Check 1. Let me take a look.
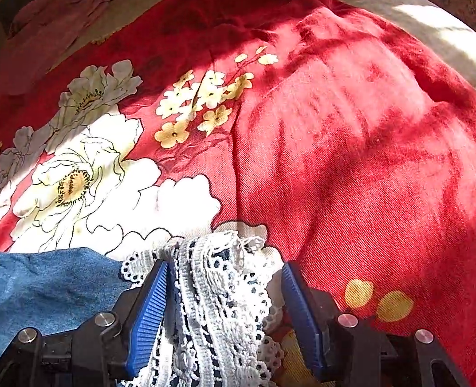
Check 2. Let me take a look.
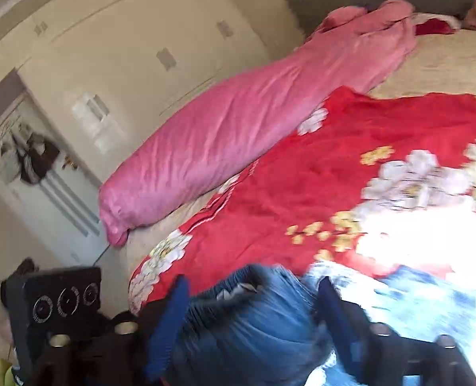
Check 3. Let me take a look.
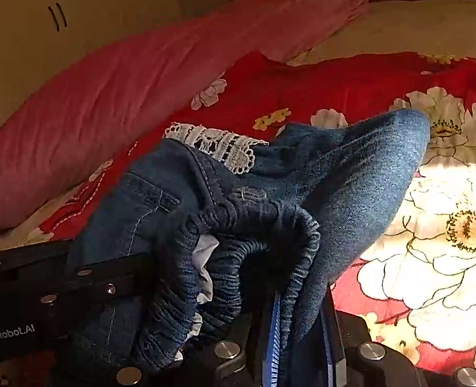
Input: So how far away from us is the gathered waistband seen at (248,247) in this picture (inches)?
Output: About 4.8 inches
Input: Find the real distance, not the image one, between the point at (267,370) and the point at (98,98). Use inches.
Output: About 23.7 inches
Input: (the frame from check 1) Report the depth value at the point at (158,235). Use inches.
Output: About 5.5 inches
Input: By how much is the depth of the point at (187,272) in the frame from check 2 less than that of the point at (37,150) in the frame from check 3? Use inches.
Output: 4.7 inches
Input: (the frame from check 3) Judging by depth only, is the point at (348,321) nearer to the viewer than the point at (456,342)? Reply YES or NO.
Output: YES
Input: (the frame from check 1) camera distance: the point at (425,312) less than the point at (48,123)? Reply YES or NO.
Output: YES
